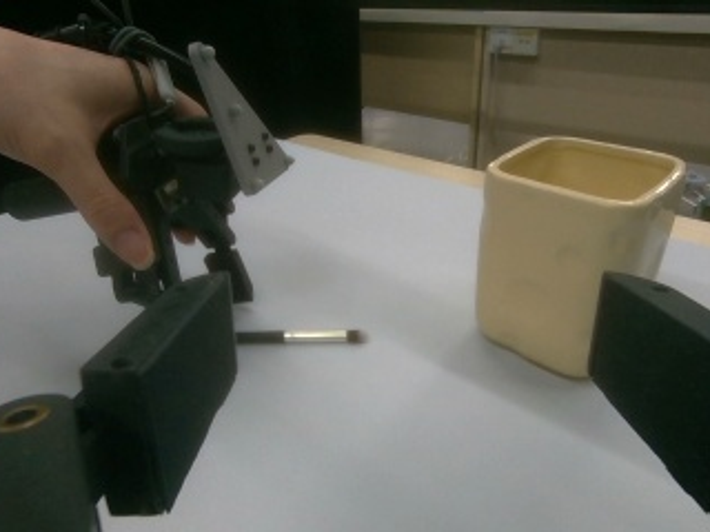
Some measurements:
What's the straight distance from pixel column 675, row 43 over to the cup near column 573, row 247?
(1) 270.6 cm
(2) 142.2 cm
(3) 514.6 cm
(2) 142.2 cm
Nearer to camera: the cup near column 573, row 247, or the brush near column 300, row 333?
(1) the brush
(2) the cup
(2) the cup
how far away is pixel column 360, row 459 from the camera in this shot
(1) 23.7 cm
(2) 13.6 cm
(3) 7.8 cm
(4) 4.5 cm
(1) 23.7 cm
